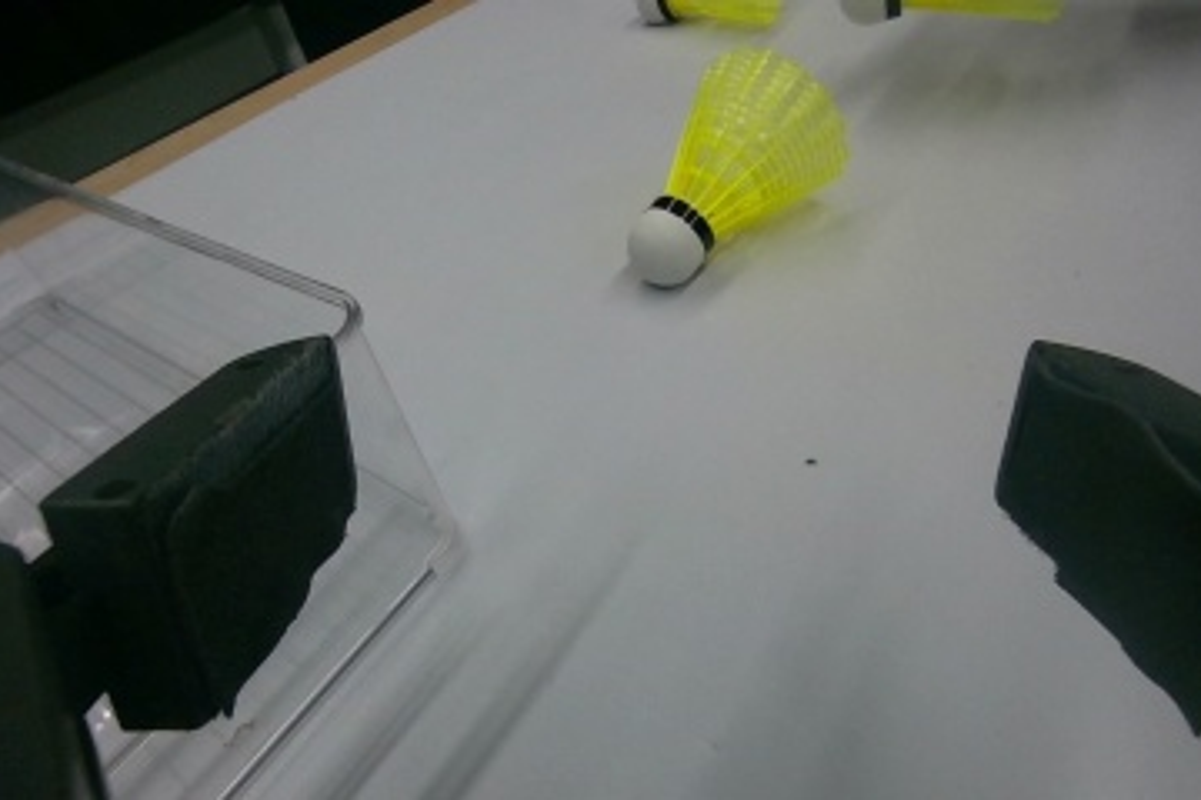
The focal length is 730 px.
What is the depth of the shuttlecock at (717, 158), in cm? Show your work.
Real size ≈ 7.3 cm
Opposite edges: (644, 210), (822, 87)
Apparent size = sqrt((822 - 644)^2 + (210 - 87)^2) = 216 px
Depth = focal length * real size / apparent size = 730 * 7.3 / 216 = 24.7 cm
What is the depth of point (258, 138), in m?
0.404
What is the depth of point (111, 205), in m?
0.191
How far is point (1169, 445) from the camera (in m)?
0.069
